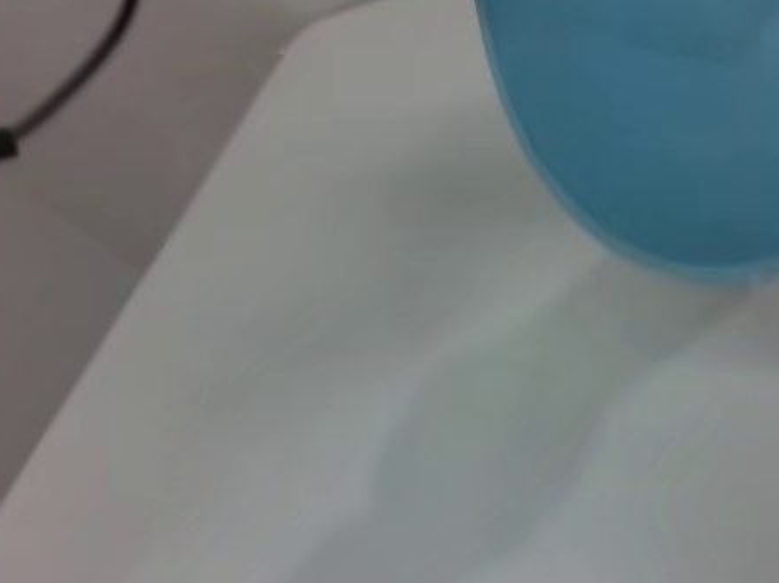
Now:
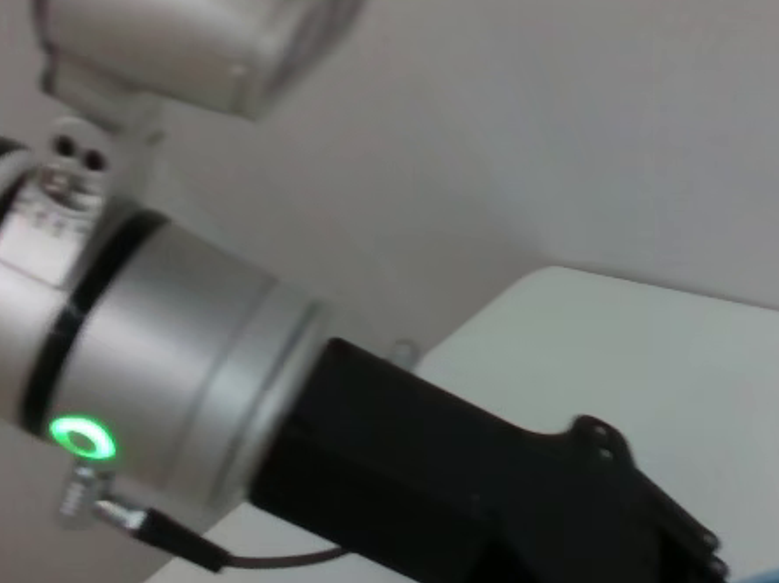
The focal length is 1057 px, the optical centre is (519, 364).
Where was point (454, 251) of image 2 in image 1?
[206, 50]
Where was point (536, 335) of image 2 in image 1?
[317, 91]
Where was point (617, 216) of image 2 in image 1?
out of view
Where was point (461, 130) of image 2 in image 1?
out of view
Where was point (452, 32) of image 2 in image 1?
out of view
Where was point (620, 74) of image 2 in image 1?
out of view
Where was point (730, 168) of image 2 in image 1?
out of view
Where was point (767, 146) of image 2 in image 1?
out of view
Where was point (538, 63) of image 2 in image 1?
out of view
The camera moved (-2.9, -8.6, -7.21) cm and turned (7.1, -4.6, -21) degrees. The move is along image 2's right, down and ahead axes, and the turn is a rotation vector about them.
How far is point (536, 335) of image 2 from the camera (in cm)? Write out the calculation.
Same point in image 1: (317, 91)
Lens distortion: small
Corrected for the turn = (317, 91) rotated by (-7.1, 4.6, 21) degrees = (490, 189)
Shift in y = 189 - 335 = -146 px
Pixels from centre = 189 - 364 = -175 px
Depth = (focal length * move down - pixels from centre * move ahead) / shift = (1057 * (-8.6) - (-175) * (-7.21)) / (-146) = (-9090.2 - 1261.75) / (-146) = -10351.95 / (-146) = 70.9 cm
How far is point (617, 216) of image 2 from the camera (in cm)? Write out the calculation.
Same point in image 1: out of view, so can't triangulate
Depth by eye: about 68.0 cm
